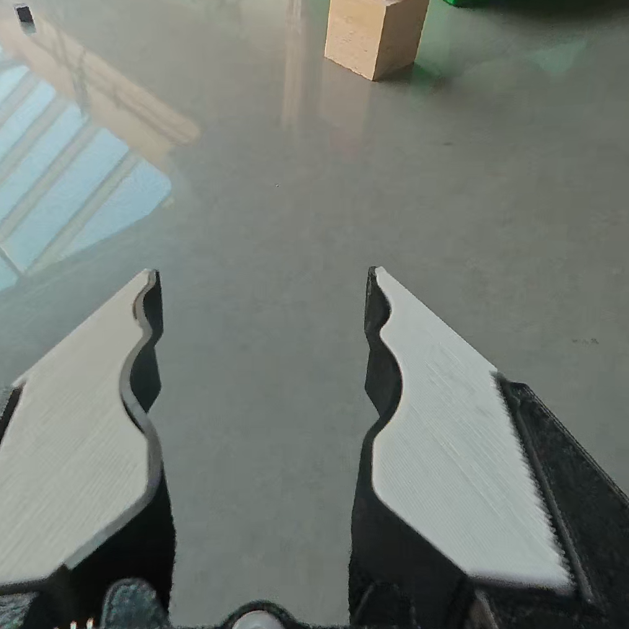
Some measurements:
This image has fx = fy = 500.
Compare the depth of the surface at (354,368) and the larger pale wooden block @ (376,28). Which is farther?
Answer:
larger pale wooden block @ (376,28)
is the surface at (398,318) nearer to camera compared to the surface at (200,69)
Write 1 for yes and 0 for no.
Answer:
1
The surface at (458,138) or the surface at (84,28), farther from camera?
Answer:
surface at (84,28)
Which of these is closer to the viewer: the surface at (582,519) or the surface at (511,360)?
Answer:
surface at (582,519)
Give an estimate of the distance between the surface at (84,28) and the larger pale wooden block @ (376,28). I need it in centimeters. Digits only.
Answer:
24.2
